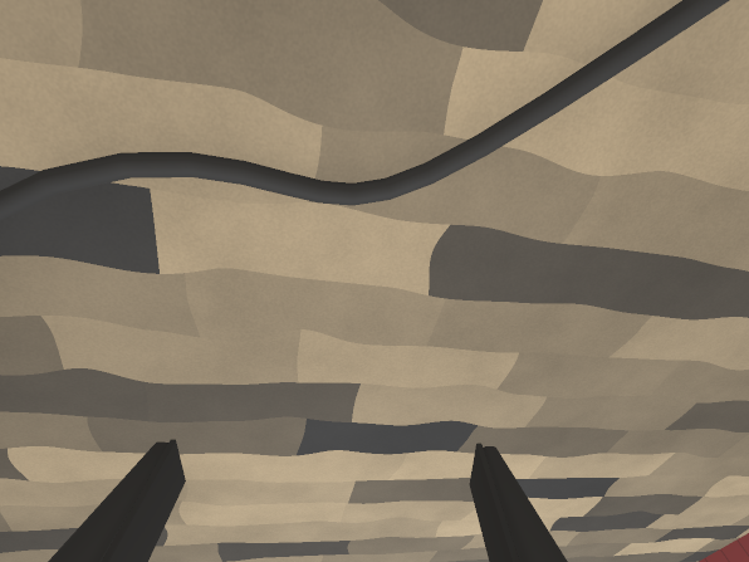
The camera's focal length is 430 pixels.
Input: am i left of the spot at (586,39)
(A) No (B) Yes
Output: B
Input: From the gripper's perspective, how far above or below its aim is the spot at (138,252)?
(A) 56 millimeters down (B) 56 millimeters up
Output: B
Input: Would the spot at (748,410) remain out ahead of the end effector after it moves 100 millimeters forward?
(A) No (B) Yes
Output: A
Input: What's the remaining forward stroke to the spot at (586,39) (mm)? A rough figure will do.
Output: 18 millimeters
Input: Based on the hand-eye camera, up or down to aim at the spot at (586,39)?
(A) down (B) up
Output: B
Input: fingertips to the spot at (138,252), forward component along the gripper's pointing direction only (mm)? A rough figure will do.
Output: 17 millimeters
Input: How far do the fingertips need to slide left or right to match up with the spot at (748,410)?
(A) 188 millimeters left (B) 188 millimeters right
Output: B
